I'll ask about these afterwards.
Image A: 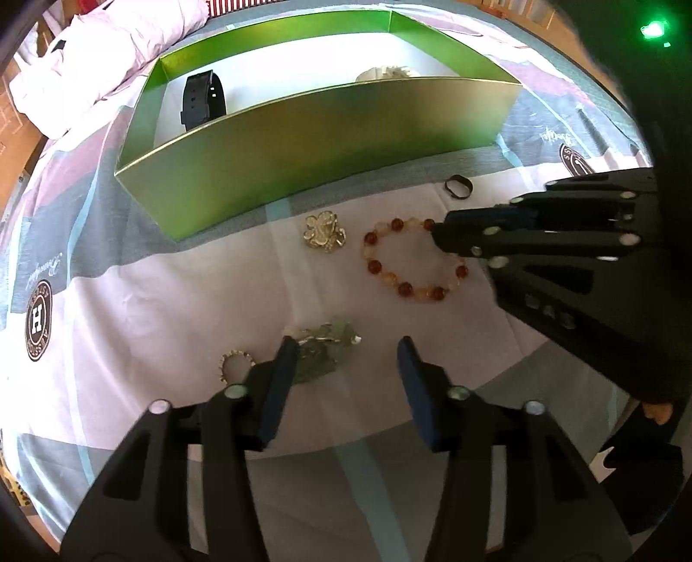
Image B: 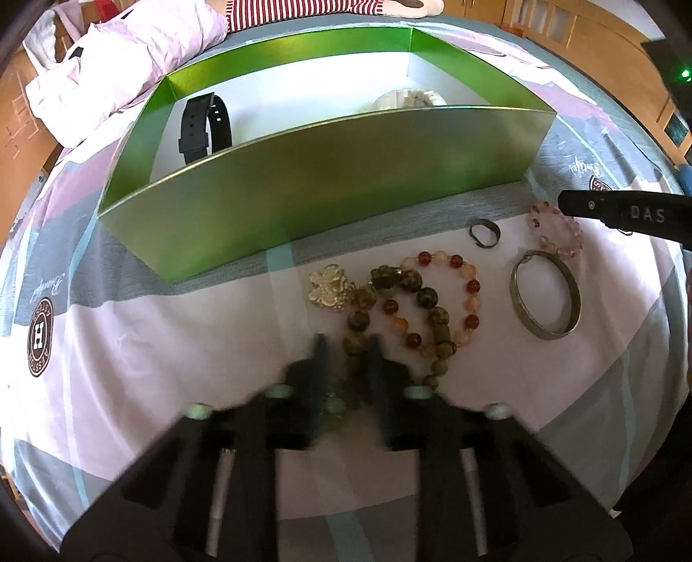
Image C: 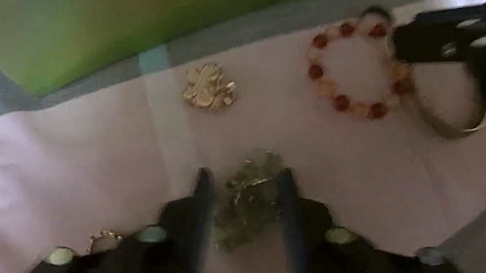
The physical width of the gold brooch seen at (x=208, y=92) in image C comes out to 2.5 cm.
